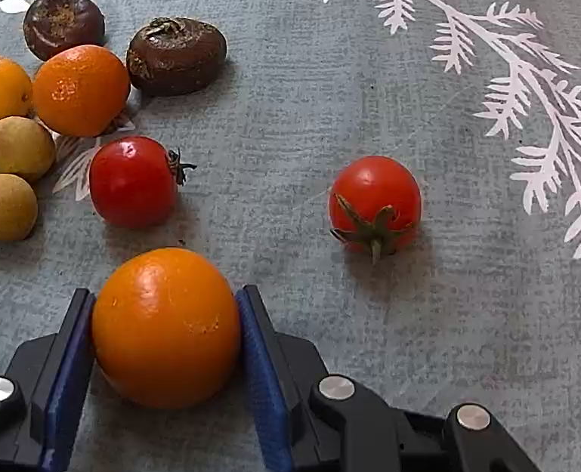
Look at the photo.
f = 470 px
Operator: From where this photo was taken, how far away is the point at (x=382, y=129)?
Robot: Estimated at 0.164 m.
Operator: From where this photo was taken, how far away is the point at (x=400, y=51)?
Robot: Estimated at 0.184 m.
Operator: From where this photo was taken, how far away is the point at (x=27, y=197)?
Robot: Estimated at 0.141 m.
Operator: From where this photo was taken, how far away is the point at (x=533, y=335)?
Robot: Estimated at 0.121 m.
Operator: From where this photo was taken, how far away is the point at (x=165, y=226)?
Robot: Estimated at 0.147 m.
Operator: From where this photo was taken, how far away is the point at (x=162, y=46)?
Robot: Estimated at 0.168 m.
